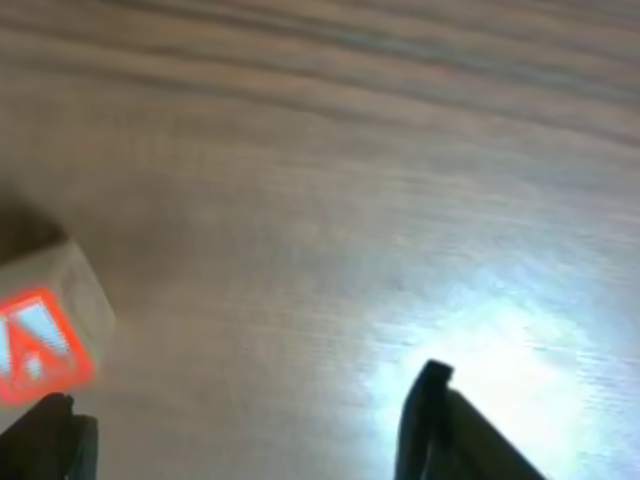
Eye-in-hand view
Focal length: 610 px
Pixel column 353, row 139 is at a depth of 17.5 centimeters.
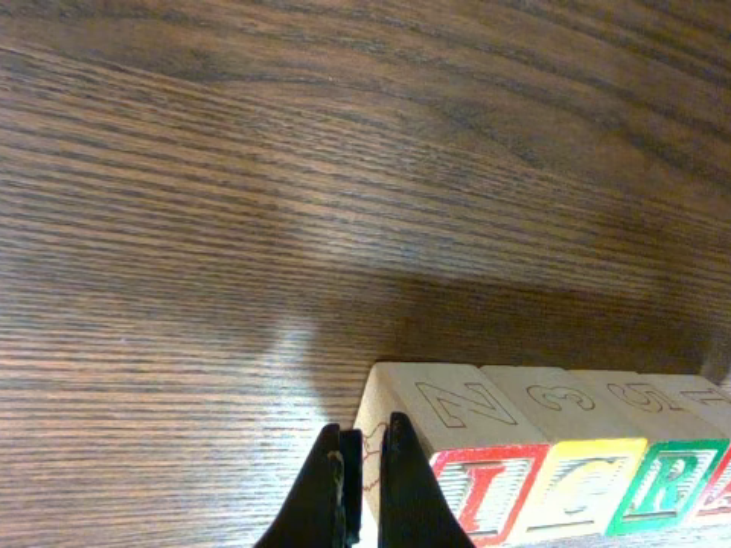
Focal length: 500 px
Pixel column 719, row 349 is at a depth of 16.4 centimeters.
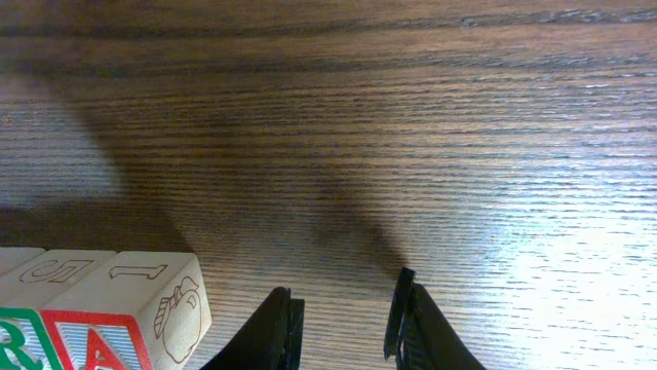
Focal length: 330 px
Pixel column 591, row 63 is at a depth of 7.5 centimeters.
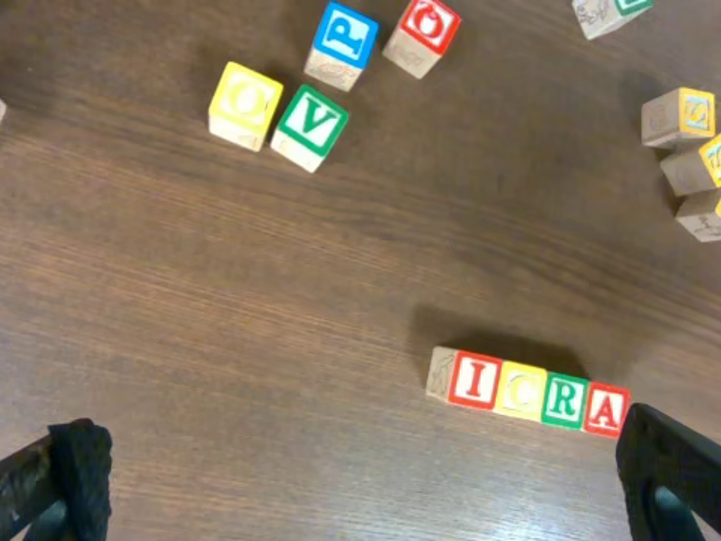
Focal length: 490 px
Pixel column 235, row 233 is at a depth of 27.2 centimeters.
